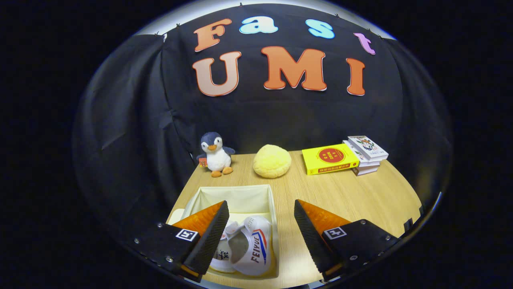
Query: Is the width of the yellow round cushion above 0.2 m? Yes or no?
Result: No
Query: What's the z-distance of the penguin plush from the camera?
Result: About 0.581 m
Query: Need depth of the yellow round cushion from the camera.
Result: About 0.531 m
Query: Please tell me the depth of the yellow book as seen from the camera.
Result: About 0.579 m
